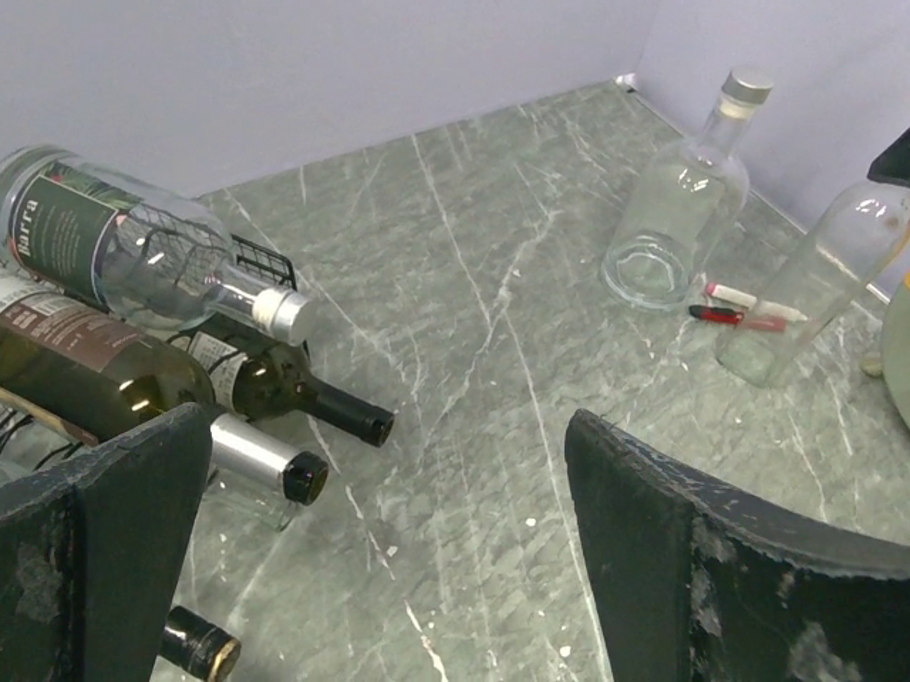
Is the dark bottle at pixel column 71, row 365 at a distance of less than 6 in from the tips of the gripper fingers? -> No.
